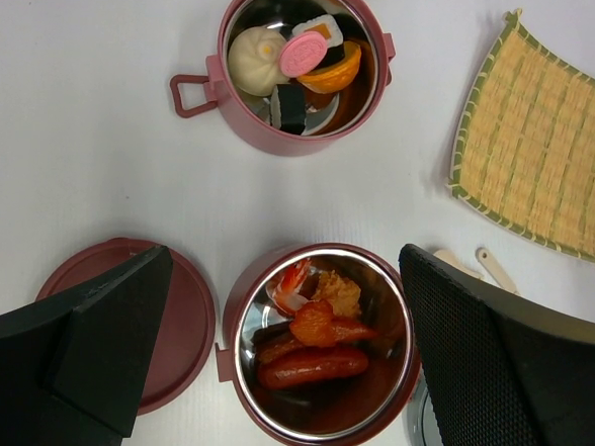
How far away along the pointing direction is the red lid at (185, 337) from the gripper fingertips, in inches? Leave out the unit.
1.9
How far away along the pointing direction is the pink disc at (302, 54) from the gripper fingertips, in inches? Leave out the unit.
8.8
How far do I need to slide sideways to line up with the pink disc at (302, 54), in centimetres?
right by 1.5
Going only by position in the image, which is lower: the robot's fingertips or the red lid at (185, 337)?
the red lid at (185, 337)
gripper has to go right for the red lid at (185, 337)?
no
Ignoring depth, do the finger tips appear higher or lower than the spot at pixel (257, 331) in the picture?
higher
